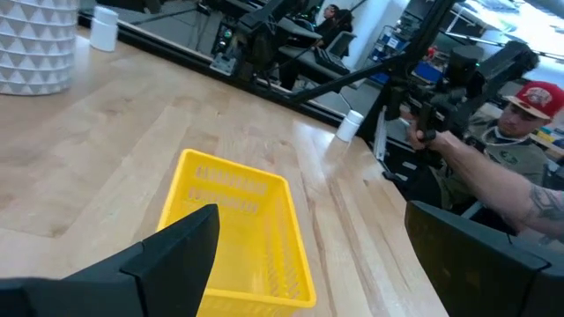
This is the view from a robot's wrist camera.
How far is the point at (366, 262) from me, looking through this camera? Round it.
35 centimetres
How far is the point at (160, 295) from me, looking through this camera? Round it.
7 centimetres
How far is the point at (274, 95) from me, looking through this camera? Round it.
73 centimetres
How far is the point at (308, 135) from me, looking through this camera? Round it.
63 centimetres
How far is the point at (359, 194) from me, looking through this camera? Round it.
50 centimetres
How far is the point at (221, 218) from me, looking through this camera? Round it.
31 centimetres
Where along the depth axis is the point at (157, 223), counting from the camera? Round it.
26 centimetres
